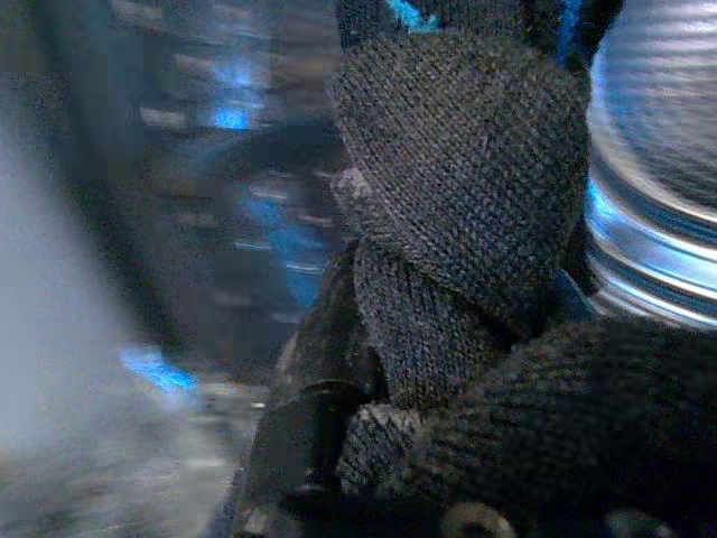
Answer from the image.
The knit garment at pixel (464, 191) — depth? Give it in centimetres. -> about 5.5 centimetres
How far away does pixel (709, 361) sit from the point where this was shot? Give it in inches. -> about 2.2 inches
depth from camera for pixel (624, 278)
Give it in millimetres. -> about 482 millimetres
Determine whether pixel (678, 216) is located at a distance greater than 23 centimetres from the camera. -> yes
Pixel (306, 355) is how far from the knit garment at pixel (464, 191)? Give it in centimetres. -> about 3.1 centimetres
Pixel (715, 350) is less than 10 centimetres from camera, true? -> yes
